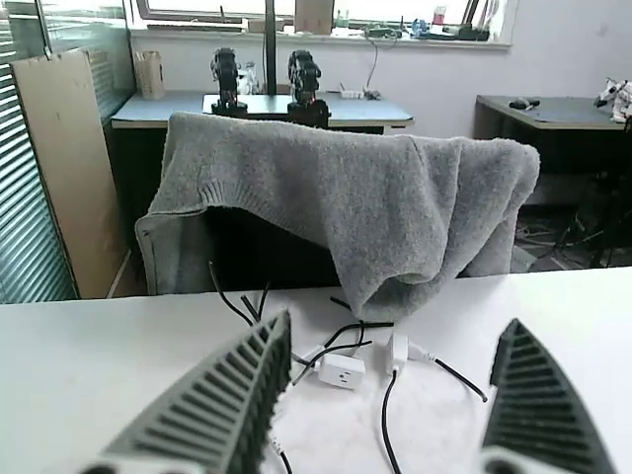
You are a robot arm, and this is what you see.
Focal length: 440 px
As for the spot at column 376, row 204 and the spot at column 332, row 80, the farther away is the spot at column 332, row 80.
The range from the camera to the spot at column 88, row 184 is 1.197 meters.
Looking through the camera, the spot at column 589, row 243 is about 1.936 meters away.
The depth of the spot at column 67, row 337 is 0.548 meters.
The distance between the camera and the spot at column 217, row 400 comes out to 0.091 meters.
